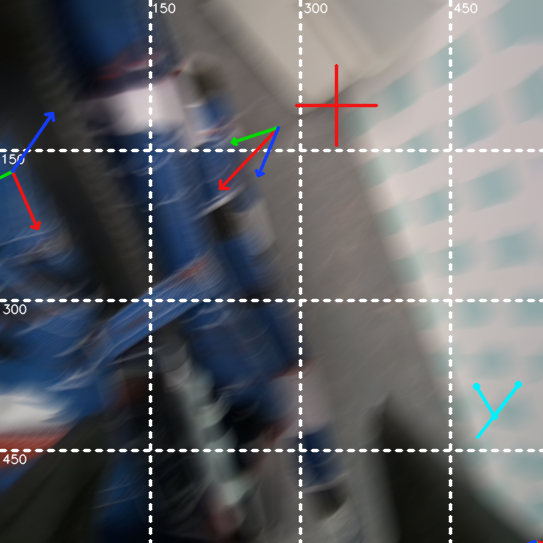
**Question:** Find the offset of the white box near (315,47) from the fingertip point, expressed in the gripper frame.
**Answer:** To get to the white box near (315,47): 63 mm right, 127 mm up and 238 mm forward.

